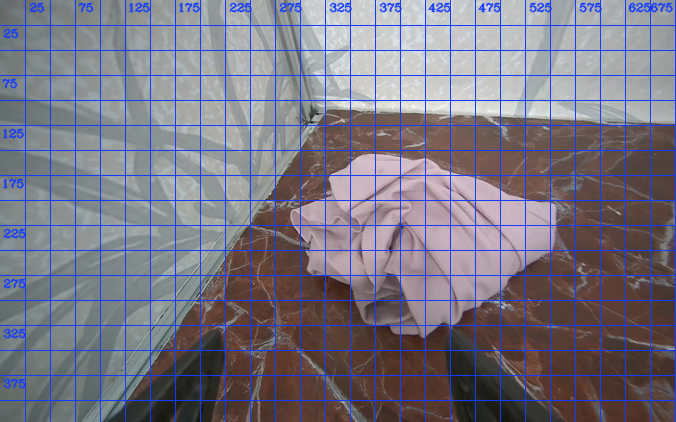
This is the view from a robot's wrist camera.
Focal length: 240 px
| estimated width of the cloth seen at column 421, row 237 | 135 millimetres |
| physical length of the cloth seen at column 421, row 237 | 218 millimetres |
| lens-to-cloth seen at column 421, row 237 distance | 198 millimetres |
